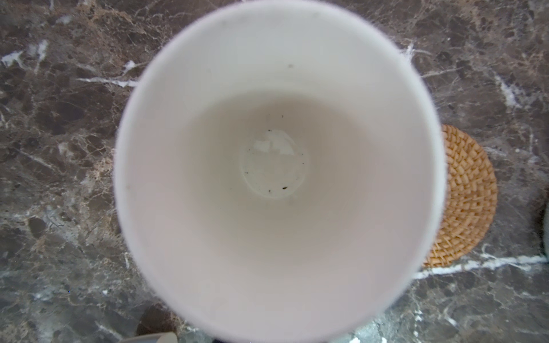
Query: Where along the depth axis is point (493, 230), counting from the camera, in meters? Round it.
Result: That's 0.16 meters.
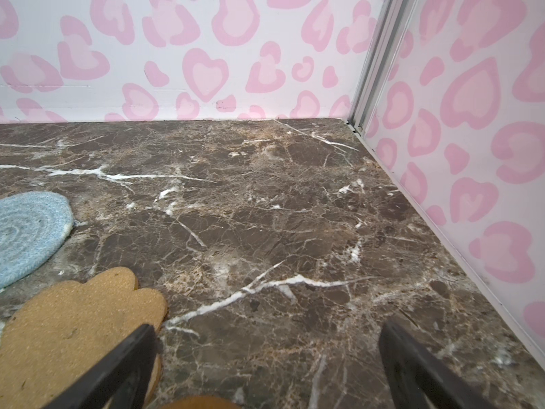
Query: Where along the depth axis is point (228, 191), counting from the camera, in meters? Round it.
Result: That's 0.27 meters.
